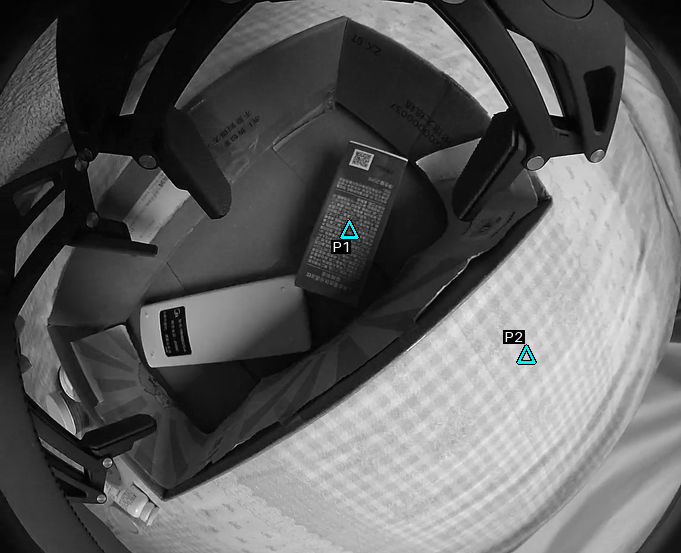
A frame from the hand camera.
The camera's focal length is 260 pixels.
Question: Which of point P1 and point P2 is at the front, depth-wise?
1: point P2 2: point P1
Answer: 2

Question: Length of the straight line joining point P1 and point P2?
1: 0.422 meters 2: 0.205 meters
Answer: 2

